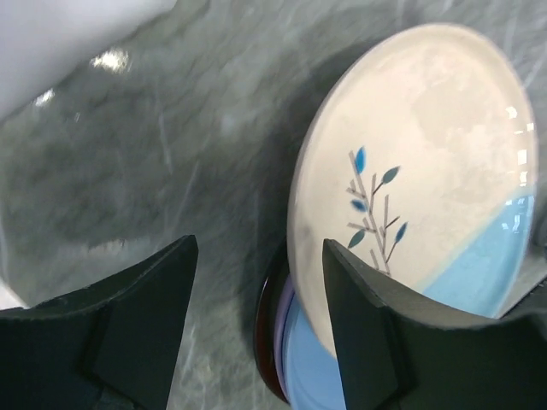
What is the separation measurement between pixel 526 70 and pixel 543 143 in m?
0.090

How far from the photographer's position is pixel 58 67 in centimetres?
13.6

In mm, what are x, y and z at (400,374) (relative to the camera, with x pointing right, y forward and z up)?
(24, 62, -32)

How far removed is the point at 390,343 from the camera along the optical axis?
0.067 metres

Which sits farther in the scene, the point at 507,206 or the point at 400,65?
the point at 507,206

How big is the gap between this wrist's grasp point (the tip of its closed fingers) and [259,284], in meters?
0.082

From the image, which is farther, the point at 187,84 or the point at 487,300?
the point at 487,300

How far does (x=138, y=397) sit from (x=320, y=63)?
0.186 m

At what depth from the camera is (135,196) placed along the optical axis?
17.1 centimetres

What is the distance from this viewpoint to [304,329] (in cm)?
18.5

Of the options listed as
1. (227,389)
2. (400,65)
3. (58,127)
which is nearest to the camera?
(58,127)

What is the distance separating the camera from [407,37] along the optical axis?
6.59 inches

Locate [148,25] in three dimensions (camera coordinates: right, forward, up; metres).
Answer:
(-0.057, 0.152, 0.083)

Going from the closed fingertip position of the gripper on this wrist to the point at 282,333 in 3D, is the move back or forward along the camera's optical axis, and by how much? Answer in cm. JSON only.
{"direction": "forward", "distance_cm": 3.0}

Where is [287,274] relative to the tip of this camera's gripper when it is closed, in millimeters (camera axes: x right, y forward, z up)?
(14, 33, -19)

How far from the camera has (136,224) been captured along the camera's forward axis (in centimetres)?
17.5

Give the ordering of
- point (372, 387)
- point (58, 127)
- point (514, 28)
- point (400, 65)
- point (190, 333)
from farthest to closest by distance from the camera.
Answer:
point (514, 28) → point (190, 333) → point (400, 65) → point (58, 127) → point (372, 387)

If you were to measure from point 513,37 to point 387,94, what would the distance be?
0.183 metres

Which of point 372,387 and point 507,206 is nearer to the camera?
point 372,387

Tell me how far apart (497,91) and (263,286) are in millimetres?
194

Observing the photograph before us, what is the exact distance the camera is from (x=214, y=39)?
167 mm

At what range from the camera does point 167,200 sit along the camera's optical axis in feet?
0.588

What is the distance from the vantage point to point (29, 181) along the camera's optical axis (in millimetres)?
148

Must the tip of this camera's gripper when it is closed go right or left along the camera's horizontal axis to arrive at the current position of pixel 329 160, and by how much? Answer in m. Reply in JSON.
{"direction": "right", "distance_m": 0.034}

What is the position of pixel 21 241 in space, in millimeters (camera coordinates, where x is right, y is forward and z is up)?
(-116, 153, -16)

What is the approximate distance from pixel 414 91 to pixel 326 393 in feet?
0.616

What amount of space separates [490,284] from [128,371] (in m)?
0.264
